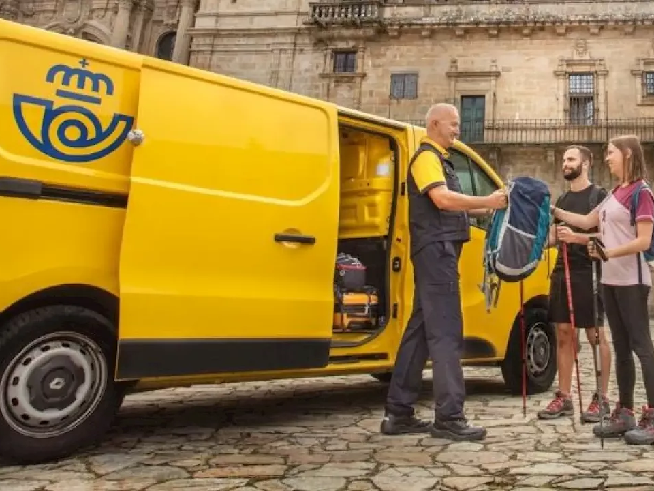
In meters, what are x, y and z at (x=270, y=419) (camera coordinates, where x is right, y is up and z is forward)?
(-0.45, -1.39, 4.64)

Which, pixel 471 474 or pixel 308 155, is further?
pixel 308 155

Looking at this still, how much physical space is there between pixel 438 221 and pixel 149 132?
1.96 meters

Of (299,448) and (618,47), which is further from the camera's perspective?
(618,47)

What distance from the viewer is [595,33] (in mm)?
25866

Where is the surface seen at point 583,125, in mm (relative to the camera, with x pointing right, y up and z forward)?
(11464, 5374, 25305)

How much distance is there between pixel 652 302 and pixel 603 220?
74.6ft

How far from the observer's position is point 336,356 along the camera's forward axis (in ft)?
14.5

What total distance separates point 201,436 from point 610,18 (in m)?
28.0

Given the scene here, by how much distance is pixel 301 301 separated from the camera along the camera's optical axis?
4.02 m

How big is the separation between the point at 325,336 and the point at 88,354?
1.56 m

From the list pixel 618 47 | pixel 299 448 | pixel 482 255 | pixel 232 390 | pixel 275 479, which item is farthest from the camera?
pixel 618 47

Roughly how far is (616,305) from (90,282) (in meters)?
3.45

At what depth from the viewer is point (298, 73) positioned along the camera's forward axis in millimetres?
28722

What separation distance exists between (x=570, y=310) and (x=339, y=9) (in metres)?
27.0

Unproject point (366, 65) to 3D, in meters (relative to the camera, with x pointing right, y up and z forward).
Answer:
(1.91, 8.74, 27.88)

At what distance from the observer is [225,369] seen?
3.67 m

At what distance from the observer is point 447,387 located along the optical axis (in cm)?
385

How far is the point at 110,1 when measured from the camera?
3642 centimetres

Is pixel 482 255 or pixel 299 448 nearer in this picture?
pixel 299 448

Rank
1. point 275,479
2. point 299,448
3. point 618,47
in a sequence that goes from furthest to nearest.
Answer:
point 618,47 → point 299,448 → point 275,479

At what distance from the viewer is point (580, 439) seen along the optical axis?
381cm

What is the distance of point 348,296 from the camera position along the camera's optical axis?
4973mm
